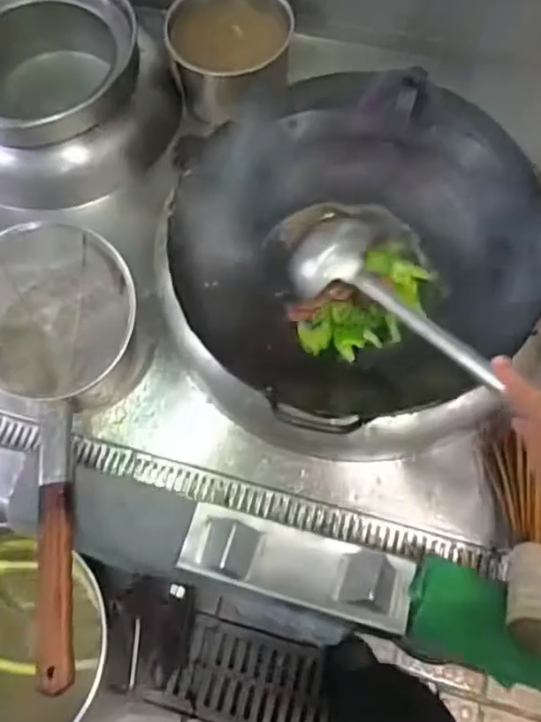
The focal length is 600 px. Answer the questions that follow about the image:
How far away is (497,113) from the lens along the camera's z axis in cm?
110.8

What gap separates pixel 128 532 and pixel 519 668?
473 mm

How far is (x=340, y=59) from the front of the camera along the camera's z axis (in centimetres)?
112.9

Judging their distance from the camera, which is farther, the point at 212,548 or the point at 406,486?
the point at 406,486

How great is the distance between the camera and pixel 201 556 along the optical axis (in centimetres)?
67.3

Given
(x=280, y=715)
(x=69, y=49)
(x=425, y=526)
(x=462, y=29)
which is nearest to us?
(x=425, y=526)

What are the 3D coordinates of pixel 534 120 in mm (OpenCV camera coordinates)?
(463, -422, 1067)

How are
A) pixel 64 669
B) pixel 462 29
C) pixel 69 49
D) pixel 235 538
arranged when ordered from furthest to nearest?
pixel 462 29
pixel 69 49
pixel 235 538
pixel 64 669

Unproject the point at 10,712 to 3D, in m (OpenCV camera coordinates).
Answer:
(-0.364, 0.490, 0.840)

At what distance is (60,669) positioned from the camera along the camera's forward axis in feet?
1.938

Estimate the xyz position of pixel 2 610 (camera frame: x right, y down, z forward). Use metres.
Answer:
(-0.372, 0.345, 0.833)

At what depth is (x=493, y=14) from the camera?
41.39 inches

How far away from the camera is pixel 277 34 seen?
0.919 metres

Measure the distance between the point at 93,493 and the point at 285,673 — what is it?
80.1 cm

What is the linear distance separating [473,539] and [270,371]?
1.062 feet

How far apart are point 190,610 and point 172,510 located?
2.269 feet

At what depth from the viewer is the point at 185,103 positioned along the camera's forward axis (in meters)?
1.000

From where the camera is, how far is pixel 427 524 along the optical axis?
0.749 metres

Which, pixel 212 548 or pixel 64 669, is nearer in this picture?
pixel 64 669

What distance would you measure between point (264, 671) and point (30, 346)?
922 mm

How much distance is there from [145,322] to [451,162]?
47.3 centimetres

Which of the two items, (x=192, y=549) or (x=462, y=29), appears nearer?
(x=192, y=549)

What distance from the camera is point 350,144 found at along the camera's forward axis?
83.3cm
